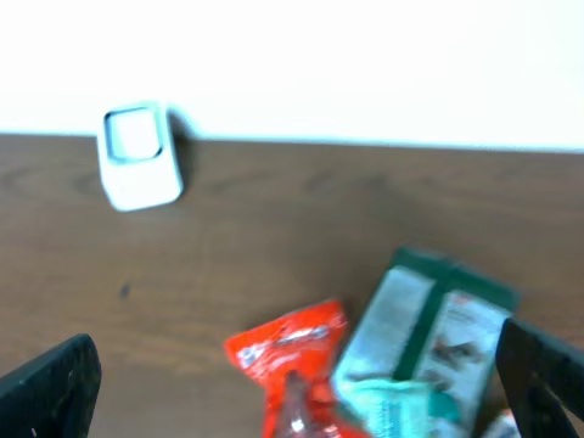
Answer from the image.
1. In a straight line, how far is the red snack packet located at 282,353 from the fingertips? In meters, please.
0.279 m.
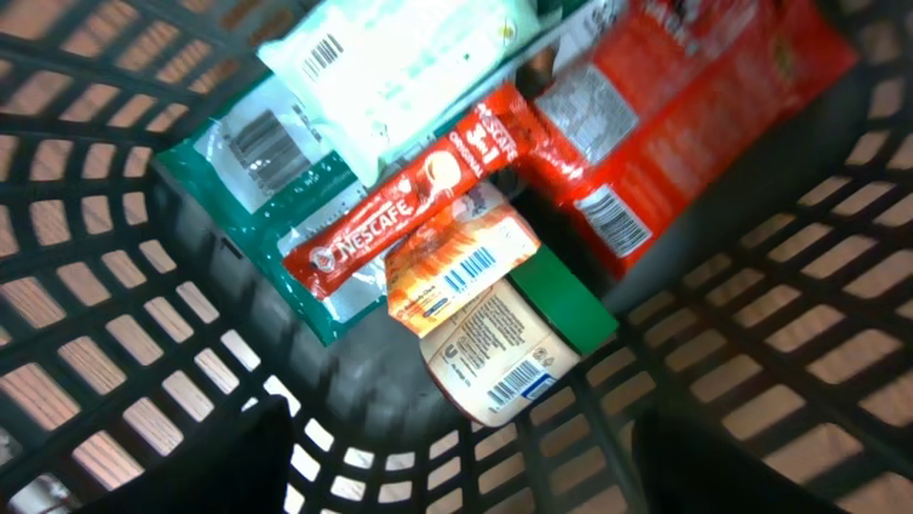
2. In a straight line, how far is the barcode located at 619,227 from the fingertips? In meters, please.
0.174 m.
